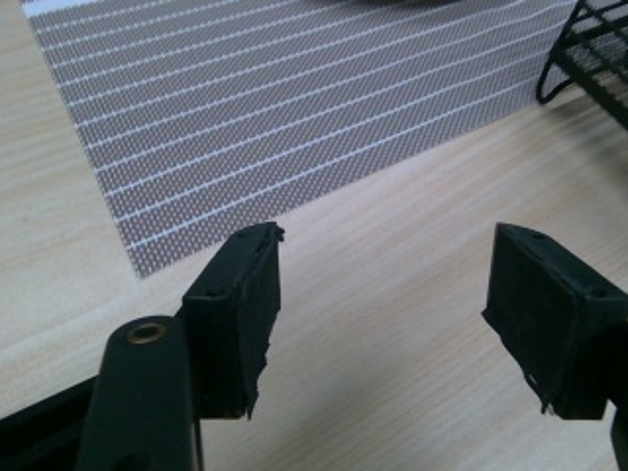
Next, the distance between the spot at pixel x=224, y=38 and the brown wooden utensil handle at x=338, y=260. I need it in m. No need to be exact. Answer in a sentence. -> I can't find the brown wooden utensil handle in this picture.
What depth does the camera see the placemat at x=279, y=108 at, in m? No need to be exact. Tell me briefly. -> Roughly 0.19 m from the viewpoint.
